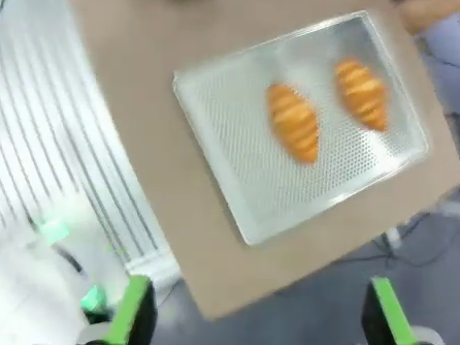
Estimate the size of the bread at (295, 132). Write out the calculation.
Real size ≈ 12.7 cm
Edge pixels: (287, 85), (301, 163)
Size in pixels = √((301 - 287)² + (163 - 85)²) = 79 px
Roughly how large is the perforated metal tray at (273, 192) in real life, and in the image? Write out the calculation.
Real size ≈ 30.5 cm
Edge pixels: (267, 42), (342, 201)
Size in pixels = √((342 - 267)² + (201 - 42)²) = 176 px
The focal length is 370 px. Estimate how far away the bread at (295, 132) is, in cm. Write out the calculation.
Distance = focal length · real size / size in pixels = 370 · 12.7 / 79 = 59.5 cm
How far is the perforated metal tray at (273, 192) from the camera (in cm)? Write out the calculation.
Distance = focal length · real size / size in pixels = 370 · 30.5 / 176 = 64.1 cm
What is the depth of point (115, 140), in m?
0.680
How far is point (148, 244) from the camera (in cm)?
69.6
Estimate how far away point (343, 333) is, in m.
1.631
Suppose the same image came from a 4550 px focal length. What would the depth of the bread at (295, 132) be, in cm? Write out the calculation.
Distance = focal length · real size / size in pixels = 4550 · 12.7 / 79 = 731.5 cm
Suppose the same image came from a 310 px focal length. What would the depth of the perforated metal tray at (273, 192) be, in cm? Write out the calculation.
Distance = focal length · real size / size in pixels = 310 · 30.5 / 176 = 53.7 cm
